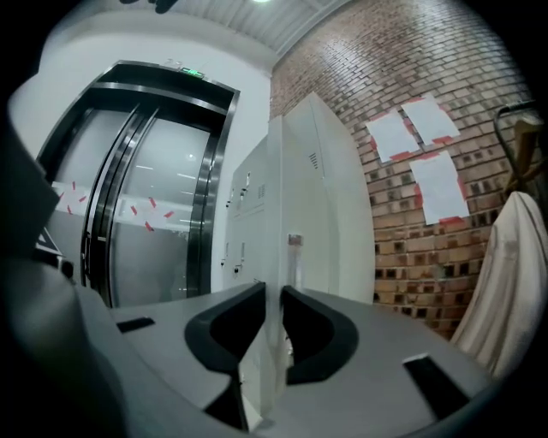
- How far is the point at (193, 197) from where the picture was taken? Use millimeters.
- About 1102 mm.
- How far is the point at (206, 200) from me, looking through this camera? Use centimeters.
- Its depth is about 97.9 cm.
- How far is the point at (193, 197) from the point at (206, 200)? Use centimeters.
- My estimate is 24.9 cm.
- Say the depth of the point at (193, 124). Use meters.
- Approximately 1.172 m.
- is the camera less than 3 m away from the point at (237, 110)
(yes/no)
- yes
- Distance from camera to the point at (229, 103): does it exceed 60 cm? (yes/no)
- yes
